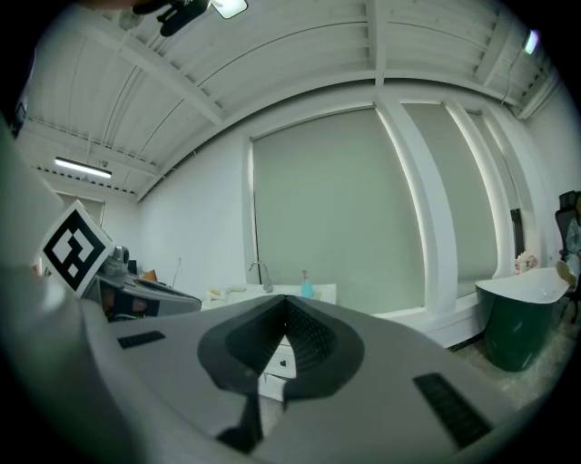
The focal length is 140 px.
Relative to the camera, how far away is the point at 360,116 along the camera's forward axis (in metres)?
1.097

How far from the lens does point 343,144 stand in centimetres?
114.8

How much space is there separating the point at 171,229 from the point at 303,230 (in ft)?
6.642

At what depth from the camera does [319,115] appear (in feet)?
4.022

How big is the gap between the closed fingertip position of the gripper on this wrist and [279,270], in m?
1.219

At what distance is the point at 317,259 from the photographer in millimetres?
1163

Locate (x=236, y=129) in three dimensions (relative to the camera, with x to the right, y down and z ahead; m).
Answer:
(-0.686, -1.280, 1.439)

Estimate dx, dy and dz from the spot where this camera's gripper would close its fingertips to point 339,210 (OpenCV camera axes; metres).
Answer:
(0.421, -0.219, 1.025)

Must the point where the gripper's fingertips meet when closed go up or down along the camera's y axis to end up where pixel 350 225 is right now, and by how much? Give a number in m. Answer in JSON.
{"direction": "up", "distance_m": 0.093}

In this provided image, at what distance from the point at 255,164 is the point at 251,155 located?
155 millimetres

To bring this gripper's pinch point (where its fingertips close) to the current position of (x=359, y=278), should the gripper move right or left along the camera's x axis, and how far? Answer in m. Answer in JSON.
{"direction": "right", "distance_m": 0.578}

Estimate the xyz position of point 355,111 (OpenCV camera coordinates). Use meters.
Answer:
(0.696, -1.287, 1.119)

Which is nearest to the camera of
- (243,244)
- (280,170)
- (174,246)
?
(243,244)

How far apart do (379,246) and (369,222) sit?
217 mm

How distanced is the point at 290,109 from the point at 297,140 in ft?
1.208

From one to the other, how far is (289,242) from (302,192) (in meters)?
0.483

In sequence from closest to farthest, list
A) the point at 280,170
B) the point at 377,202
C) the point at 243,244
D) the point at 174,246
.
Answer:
the point at 377,202 < the point at 243,244 < the point at 280,170 < the point at 174,246

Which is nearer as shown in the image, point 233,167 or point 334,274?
point 334,274

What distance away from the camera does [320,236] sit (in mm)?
1167

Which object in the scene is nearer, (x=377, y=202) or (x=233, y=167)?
(x=377, y=202)

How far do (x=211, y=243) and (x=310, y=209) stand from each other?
1092 millimetres

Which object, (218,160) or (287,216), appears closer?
(287,216)

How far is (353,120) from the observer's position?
1124 mm

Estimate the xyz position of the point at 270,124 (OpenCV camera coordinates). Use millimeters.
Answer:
(-240, -1230, 1357)

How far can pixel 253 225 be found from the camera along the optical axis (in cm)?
139.2

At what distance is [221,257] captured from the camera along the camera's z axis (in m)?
1.280

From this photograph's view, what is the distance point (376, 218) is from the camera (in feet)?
3.351
